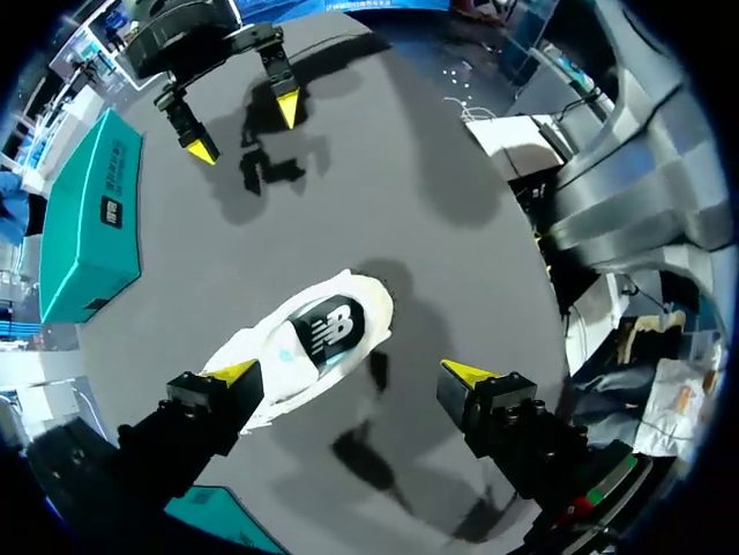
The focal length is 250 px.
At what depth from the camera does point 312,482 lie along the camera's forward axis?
0.26m

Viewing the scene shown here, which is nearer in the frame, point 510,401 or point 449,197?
point 510,401

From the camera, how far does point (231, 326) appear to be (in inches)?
11.31

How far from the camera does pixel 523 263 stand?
0.30 meters

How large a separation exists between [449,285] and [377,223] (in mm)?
121

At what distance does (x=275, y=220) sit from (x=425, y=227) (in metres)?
0.20

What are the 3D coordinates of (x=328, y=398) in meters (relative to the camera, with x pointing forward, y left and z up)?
(0.278, 0.041, -0.152)

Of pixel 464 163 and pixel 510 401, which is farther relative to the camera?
pixel 464 163

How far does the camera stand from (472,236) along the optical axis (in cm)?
30.6

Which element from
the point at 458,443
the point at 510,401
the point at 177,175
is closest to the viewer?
the point at 510,401

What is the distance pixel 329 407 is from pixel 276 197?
0.29 m

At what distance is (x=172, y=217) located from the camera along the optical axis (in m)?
0.30

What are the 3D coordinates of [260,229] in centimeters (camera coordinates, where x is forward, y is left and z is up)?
(30.4, 13.5, 6.3)

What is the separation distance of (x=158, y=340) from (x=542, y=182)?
3.538ft

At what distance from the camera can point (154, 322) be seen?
0.28 m

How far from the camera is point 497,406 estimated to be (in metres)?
0.06

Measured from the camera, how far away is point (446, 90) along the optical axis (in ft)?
4.04

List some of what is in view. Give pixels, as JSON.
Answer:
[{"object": "shoe", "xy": [310, 345]}]
